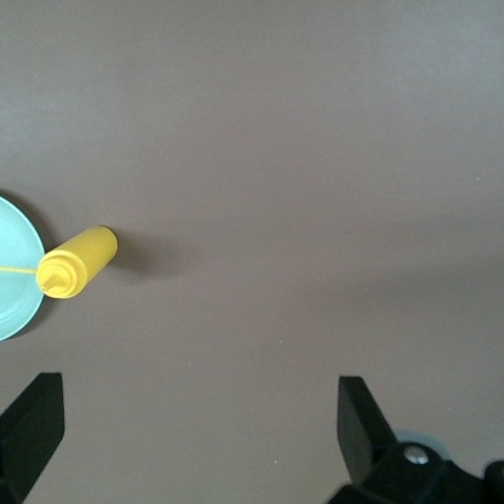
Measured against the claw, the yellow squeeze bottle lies left.
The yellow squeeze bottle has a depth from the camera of 43 centimetres.
